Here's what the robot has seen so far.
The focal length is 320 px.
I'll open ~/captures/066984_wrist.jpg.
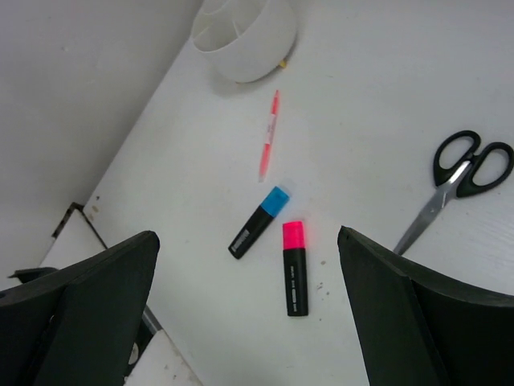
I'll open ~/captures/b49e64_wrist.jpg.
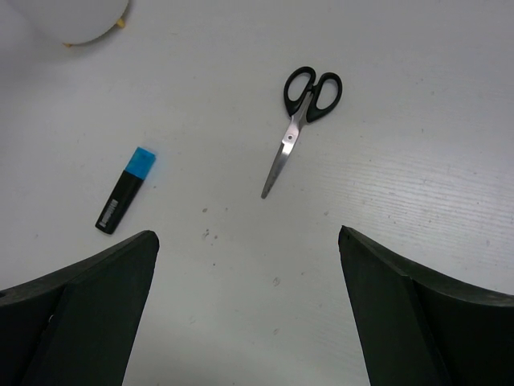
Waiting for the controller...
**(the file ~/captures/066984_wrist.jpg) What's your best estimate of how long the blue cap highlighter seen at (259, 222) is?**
I'd say 4.2 inches.

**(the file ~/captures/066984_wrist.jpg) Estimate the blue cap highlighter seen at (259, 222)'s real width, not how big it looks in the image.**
I'd say 1.0 inches.

